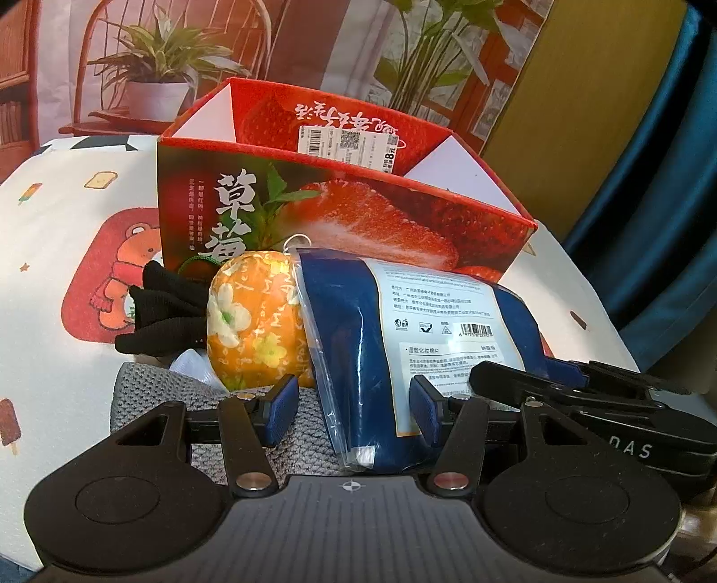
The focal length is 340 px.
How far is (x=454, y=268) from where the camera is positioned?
280 mm

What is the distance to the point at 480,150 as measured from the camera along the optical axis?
0.680 metres

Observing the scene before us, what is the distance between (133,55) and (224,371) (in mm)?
650

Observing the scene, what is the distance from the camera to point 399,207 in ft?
0.756

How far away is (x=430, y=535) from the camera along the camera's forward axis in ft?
0.147

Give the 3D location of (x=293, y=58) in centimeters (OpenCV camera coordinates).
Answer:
(-10.9, -44.9, 49.2)

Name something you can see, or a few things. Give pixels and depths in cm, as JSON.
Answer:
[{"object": "orange flowered pouch", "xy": [250, 322], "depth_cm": 16.3}, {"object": "blue soft pack", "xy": [348, 341], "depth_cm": 15.7}, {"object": "grey knit cloth", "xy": [147, 389], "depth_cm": 14.2}, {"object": "red strawberry box", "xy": [358, 224], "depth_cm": 23.8}]

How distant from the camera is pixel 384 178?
0.696ft

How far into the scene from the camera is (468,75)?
543mm

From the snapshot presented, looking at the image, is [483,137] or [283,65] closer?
[283,65]

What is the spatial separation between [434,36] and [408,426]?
0.666 metres

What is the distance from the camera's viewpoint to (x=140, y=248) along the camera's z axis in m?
0.271

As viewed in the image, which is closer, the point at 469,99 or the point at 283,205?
the point at 283,205

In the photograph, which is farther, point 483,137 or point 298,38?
point 483,137

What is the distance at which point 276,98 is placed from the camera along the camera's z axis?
345mm

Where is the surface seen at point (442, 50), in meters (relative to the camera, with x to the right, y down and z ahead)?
(0.175, -0.489, 0.498)

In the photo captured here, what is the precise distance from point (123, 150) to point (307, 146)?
0.956ft

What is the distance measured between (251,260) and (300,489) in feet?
0.424
